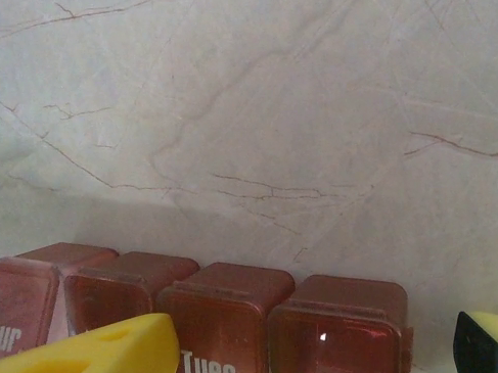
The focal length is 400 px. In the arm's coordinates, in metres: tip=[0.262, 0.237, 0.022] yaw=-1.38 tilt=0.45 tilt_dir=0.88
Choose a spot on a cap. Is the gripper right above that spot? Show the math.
Cap: at (219, 307)
Spot straight below the gripper: (315, 332)
Gap right in the image ≈ -0.019 m
Gap up in the image ≈ 0.009 m
Image right, in the arm's axes = (cos(yaw), sin(yaw)) = (cos(-1.38), sin(-1.38)) = (0.190, -0.982)
Image up, in the arm's axes = (-sin(yaw), cos(yaw)) = (0.982, 0.190)
Move = gap right × image right + gap up × image up = -0.019 × (0.190, -0.982) + 0.009 × (0.982, 0.190) = (0.005, 0.020) m
New position = tip + move = (0.262, 0.237) + (0.005, 0.020) = (0.267, 0.257) m
Distance to move = √(0.005² + 0.020²) = 0.021 m
Lined up (within 0.02 m)? 0.021 ≥ 0.02, so no
